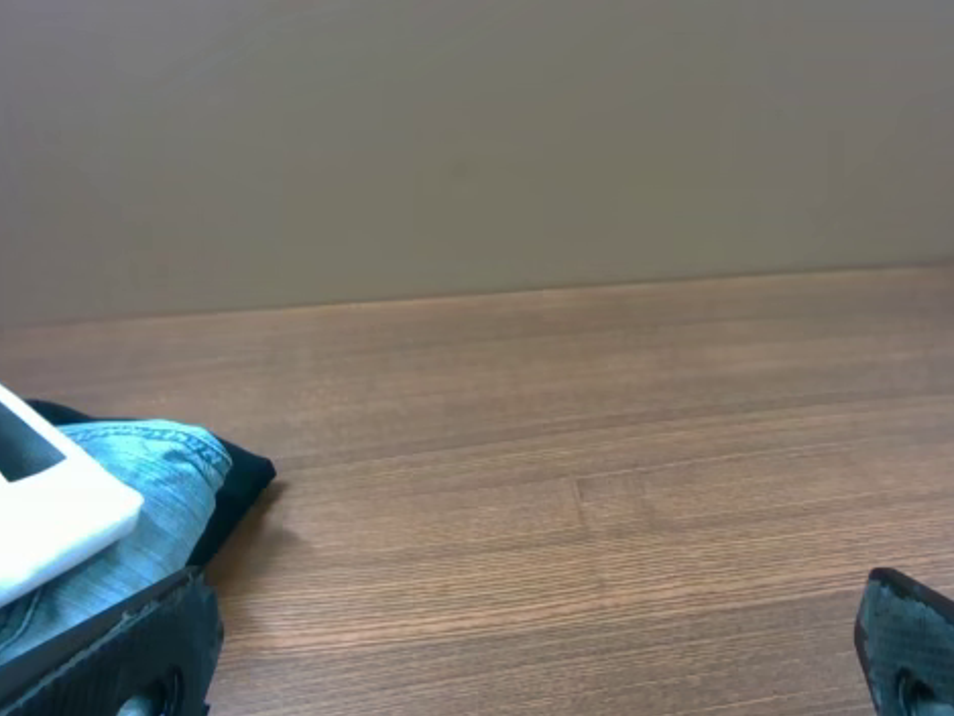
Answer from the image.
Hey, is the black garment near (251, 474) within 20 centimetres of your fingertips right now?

Nope

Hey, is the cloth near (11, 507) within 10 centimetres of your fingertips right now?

Nope

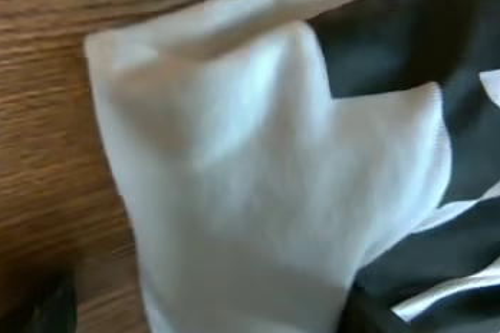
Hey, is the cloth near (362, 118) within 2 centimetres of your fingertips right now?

Nope

